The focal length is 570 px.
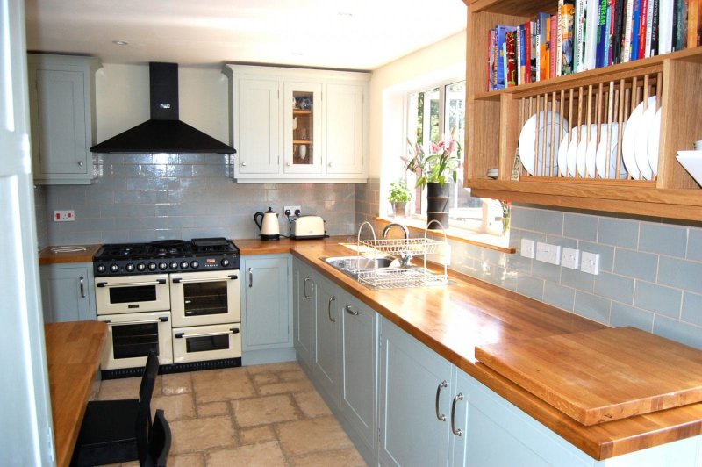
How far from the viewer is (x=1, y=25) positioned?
2.74 ft

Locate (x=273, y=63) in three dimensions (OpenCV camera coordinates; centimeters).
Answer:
(-61, -134, 445)

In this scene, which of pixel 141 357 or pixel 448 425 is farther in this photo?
pixel 141 357

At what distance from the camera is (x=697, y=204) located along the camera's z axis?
147 cm

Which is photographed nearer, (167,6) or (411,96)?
(167,6)

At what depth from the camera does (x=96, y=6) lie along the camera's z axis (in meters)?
2.87

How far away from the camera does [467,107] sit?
256 centimetres

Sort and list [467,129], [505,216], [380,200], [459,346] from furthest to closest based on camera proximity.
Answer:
[380,200] → [505,216] → [467,129] → [459,346]

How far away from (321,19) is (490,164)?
130 cm

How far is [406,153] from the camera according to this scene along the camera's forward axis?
456 cm

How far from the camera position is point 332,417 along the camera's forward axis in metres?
3.54

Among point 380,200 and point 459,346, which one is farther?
point 380,200

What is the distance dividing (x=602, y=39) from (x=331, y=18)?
170cm

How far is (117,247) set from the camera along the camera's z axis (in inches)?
171

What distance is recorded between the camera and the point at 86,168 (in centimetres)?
420

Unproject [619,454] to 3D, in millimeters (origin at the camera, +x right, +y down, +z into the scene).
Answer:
(656, 539, 1380)

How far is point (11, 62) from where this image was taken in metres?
0.87

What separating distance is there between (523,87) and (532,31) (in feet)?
0.74

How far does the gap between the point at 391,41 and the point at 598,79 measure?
202cm

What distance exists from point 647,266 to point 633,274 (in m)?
0.07

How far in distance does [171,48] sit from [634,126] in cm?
316

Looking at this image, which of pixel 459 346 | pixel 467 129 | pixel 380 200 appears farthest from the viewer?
pixel 380 200

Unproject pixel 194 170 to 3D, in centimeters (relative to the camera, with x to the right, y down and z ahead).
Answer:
(-130, -52, 471)
